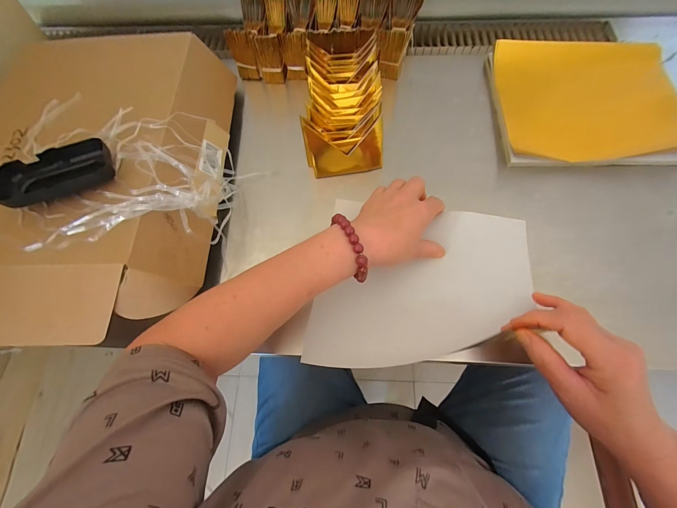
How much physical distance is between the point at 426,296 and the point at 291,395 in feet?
0.874

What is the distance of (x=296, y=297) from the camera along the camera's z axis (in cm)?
29.0

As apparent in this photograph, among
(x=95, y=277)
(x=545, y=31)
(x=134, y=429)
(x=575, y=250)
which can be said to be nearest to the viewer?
(x=134, y=429)

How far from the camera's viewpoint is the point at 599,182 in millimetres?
415

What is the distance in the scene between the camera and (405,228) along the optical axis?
1.035ft

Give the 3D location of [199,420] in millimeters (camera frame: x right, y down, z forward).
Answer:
(-102, 122, 226)

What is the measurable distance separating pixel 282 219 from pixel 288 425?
0.997 ft

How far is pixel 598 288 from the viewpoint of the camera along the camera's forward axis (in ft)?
1.209

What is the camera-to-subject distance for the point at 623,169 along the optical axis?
0.421 m

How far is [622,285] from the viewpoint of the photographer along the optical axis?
0.371 meters

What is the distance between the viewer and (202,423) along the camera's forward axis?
0.747 ft

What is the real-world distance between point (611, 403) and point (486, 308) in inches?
4.95

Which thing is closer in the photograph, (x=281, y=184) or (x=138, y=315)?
(x=138, y=315)

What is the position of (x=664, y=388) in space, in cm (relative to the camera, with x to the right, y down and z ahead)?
(74.9, 30.9, 71.1)

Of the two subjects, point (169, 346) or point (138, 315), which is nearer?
point (169, 346)

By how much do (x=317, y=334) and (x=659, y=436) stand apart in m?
0.299

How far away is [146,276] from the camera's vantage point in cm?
32.2

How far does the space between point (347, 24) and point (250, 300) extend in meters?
0.473

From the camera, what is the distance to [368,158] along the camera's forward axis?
43.7 cm

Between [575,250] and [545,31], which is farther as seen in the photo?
[545,31]

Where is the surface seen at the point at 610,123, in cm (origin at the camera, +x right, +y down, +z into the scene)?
(39.0, -18.7, 44.4)

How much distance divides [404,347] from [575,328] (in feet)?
0.499

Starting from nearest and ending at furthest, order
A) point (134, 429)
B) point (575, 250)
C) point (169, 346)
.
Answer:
point (134, 429), point (169, 346), point (575, 250)
